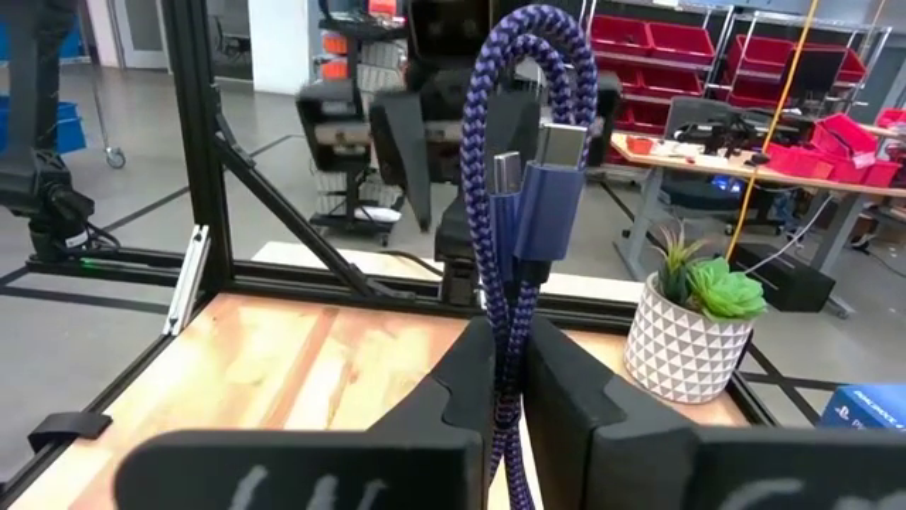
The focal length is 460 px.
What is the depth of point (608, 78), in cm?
24.8
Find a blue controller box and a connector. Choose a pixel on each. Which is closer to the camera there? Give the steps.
Blue controller box: at (867, 405), depth ≈ 31.1 cm
Connector: at (555, 179), depth ≈ 8.2 cm
Compare the depths: 8.2 < 31.1
Answer: connector
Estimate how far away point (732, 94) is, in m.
4.01
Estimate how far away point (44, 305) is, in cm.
202.6
